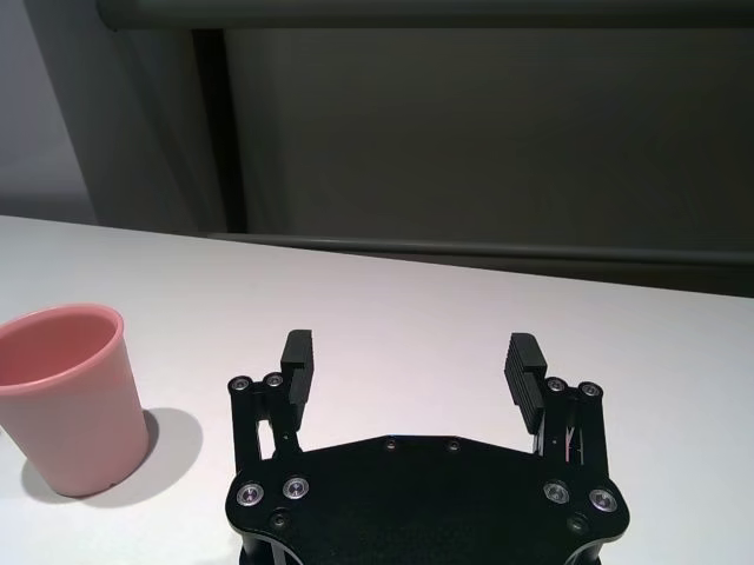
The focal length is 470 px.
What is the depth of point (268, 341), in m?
0.359
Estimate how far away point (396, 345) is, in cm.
35.4
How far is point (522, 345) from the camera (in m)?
0.164
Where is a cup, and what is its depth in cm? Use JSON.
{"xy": [70, 401], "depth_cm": 21.1}
